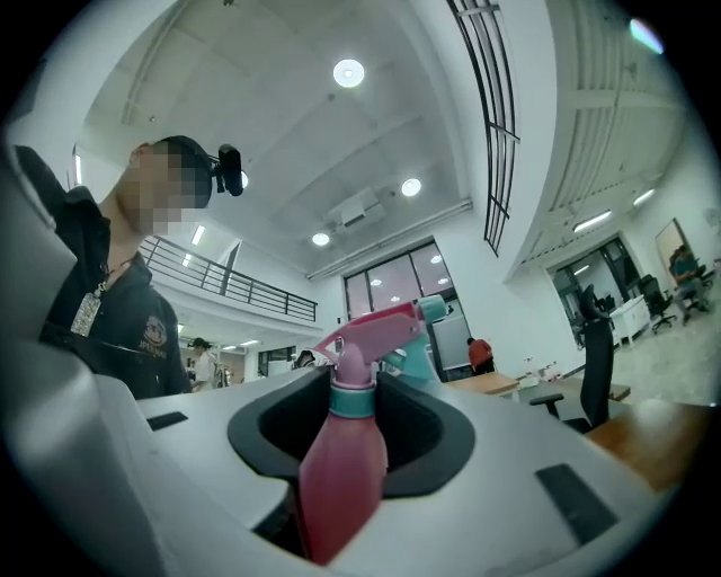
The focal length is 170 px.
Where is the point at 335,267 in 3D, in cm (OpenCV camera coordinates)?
(-74.4, -64.5, 579.0)

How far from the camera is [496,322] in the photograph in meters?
3.096

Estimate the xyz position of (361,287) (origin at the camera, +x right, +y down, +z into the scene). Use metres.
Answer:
(0.140, 0.051, 5.565)

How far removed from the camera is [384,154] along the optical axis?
10.724 ft

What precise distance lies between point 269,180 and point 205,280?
2.852m

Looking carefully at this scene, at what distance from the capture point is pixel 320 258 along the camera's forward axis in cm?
577.6

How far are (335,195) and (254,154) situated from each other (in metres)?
2.132

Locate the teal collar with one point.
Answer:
[352, 402]

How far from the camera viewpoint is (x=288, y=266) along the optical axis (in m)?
5.648

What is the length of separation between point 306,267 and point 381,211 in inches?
128.60

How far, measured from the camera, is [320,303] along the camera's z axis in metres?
5.798

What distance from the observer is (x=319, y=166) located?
3.337m

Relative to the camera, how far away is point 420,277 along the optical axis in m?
4.667

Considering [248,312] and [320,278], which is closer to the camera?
[248,312]

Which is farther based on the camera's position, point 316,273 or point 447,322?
point 316,273

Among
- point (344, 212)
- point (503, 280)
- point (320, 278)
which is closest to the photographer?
point (503, 280)

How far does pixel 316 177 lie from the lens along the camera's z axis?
3543 mm

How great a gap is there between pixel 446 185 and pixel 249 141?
4886mm
